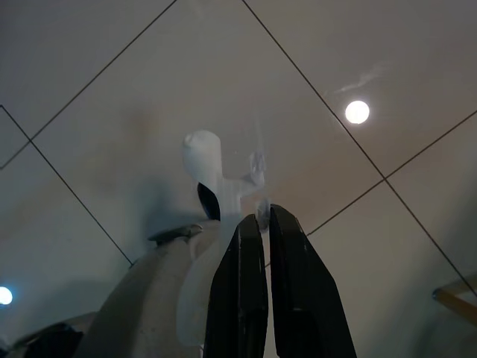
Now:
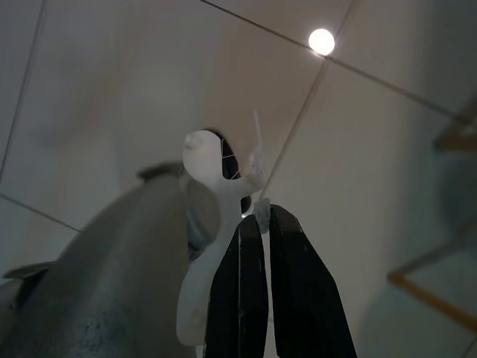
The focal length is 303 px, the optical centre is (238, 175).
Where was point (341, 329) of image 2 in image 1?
on the gripper
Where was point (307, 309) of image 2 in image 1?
on the gripper
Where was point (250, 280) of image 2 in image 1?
on the gripper
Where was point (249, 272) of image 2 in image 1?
on the gripper
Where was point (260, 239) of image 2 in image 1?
on the gripper
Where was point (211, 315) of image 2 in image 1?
on the gripper
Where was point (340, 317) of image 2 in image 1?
on the gripper
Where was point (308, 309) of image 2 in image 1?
on the gripper
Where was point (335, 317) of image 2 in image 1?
on the gripper
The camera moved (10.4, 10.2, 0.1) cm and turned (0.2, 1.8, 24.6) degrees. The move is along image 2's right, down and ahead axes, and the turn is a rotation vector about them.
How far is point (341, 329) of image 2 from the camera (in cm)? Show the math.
Match in image 1: it moves with the camera, so can't triangulate
Depth ≈ 6.5 cm
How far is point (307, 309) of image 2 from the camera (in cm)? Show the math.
Match in image 1: it moves with the camera, so can't triangulate
Depth ≈ 6.8 cm
